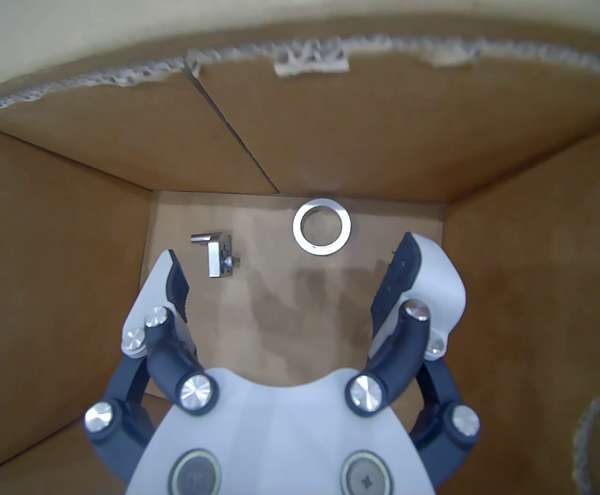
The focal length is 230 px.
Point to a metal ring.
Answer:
(297,227)

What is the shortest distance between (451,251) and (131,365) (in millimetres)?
206

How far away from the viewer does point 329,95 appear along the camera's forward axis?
79 millimetres

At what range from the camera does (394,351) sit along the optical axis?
0.07 metres

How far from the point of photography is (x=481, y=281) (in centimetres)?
12.9

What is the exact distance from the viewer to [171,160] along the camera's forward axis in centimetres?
15.7

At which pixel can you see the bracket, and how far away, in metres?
(215, 255), 0.200 metres

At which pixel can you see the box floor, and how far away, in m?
[281,304], 0.210 m

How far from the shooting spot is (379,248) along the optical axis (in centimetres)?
19.5

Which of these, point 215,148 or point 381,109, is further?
point 215,148

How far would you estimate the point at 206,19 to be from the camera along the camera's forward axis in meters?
0.06

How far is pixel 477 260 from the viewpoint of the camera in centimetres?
13.5

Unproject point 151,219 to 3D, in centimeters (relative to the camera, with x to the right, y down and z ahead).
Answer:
(-15.2, -2.1, 24.3)

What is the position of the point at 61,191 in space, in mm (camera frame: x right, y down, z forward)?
(-175, -37, 162)

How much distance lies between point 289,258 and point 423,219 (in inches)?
4.87

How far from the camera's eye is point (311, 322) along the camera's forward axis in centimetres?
20.3

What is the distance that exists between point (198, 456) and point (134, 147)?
0.16 m

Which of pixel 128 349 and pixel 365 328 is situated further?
pixel 365 328

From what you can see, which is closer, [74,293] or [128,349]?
[128,349]

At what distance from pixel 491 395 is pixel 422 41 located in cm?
16.3
